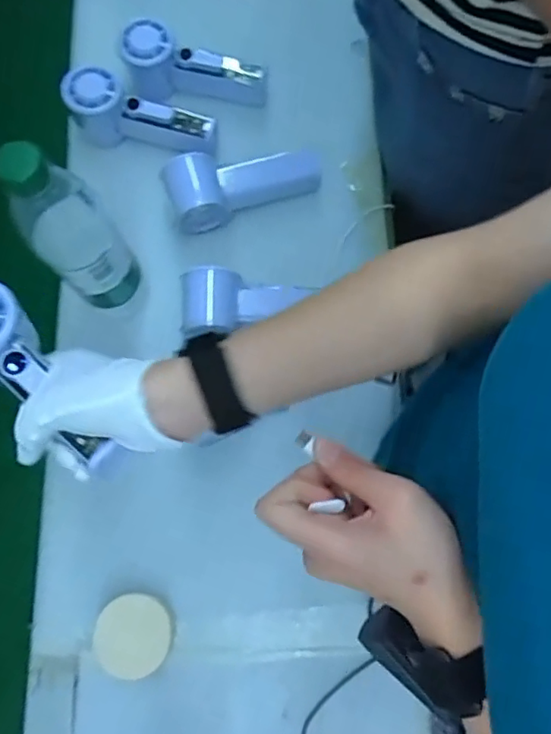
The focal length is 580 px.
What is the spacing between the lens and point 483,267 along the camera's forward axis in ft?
0.982

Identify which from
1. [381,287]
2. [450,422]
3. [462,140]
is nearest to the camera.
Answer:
[381,287]

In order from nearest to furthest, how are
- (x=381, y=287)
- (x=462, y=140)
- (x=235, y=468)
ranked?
(x=381, y=287), (x=462, y=140), (x=235, y=468)

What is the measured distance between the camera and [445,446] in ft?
1.161

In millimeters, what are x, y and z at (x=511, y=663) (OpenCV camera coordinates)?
(79, 99, 192)

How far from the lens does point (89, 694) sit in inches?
19.00

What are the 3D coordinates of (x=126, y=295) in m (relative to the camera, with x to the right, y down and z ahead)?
(-0.136, -0.066, 0.528)

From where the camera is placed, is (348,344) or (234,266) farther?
(234,266)

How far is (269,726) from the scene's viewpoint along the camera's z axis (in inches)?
18.83

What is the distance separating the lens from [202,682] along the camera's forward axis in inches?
19.17

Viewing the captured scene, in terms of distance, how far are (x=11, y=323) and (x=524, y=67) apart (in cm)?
37.9

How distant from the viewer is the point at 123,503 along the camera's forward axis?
499 millimetres

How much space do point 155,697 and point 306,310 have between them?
1.194ft

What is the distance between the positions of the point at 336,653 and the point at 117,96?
560 mm

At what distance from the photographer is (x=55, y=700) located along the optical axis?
0.488 m

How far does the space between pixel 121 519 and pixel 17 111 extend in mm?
577

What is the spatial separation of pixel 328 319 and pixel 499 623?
0.183 metres

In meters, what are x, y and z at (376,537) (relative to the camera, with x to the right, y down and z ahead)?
(0.050, 0.084, 0.284)

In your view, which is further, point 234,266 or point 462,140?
point 234,266

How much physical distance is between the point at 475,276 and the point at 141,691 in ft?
1.395

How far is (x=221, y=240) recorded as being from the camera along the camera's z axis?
0.587 meters

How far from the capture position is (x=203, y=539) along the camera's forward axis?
1.654 feet
